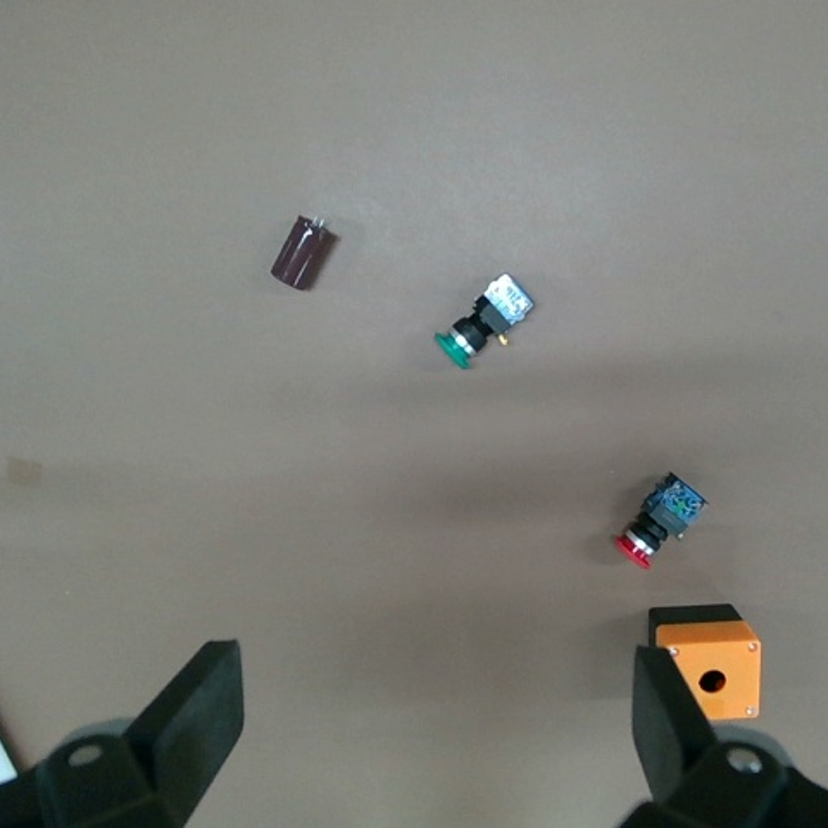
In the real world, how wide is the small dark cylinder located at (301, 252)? The small dark cylinder located at (301, 252): about 31 mm.
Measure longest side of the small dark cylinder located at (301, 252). 56 mm.
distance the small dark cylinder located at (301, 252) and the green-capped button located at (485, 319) Straight line: 151 mm.
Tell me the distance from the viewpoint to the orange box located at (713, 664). 538 mm, roughly.
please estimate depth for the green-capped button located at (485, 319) Depth: 522 mm.
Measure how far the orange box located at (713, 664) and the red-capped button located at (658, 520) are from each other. I'd say 124 mm.
